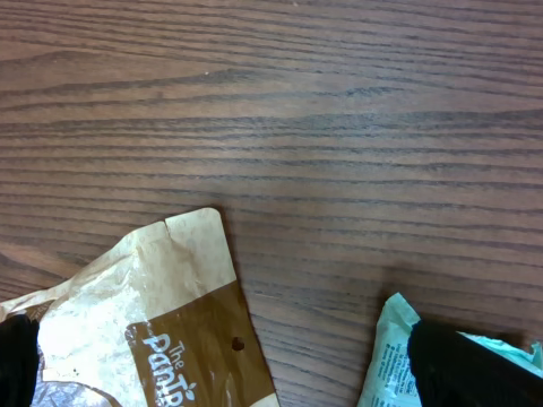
How far in the gripper's pointing direction does the tan bag located at [157, 306] lie beyond the fingertips? Answer: The fingertips would draw even with the tan bag located at [157, 306] after a forward move of 7.0 cm.
How far laterally do the gripper fingers have to travel to be aligned with the tan bag located at [157, 306]? Answer: The off-center distance of the tan bag located at [157, 306] from the gripper centerline is 3.8 cm left.
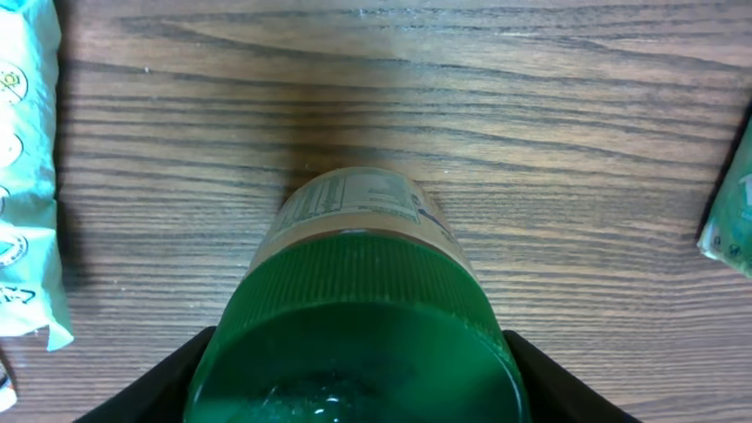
How far laterally do the gripper fingers have to travel to be aligned with the green ribbed lid located at [351, 307]? Answer: The off-center distance of the green ribbed lid located at [351, 307] from the gripper centerline is 0.3 cm left.
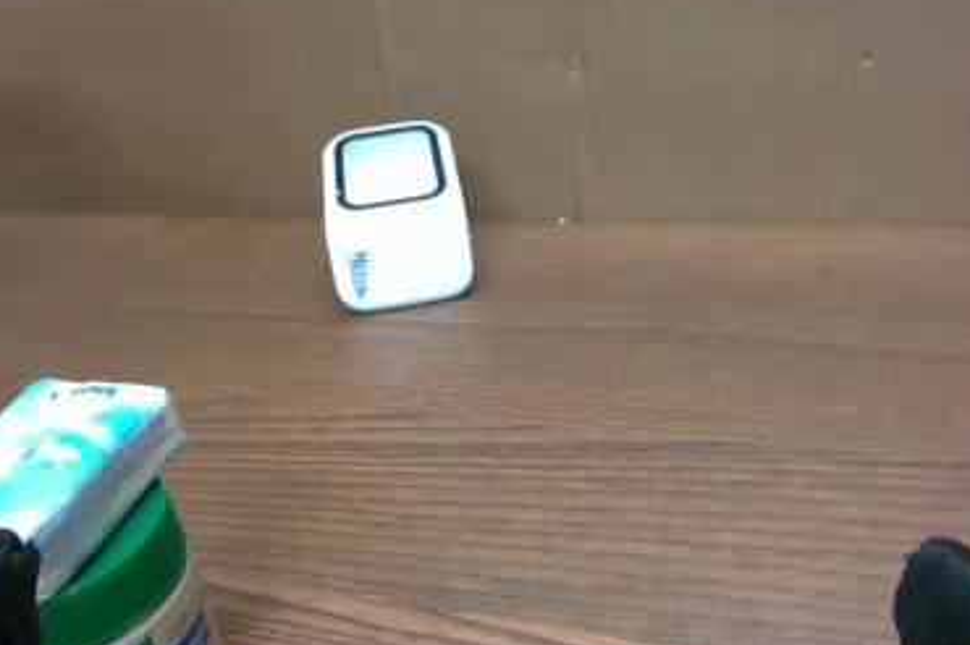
How far laterally do the gripper fingers have to travel to be aligned with the teal-and-white pack located at [32, 465]? Answer: The off-center distance of the teal-and-white pack located at [32, 465] from the gripper centerline is 13.8 cm left.
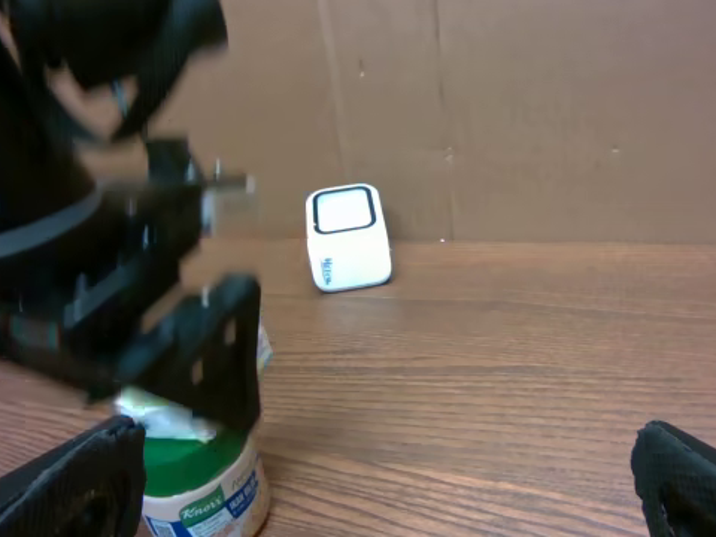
How far laterally do the gripper fingers have to travel to be aligned with the teal-green container located at [206, 478]? Answer: The off-center distance of the teal-green container located at [206, 478] from the gripper centerline is 10.2 cm left.
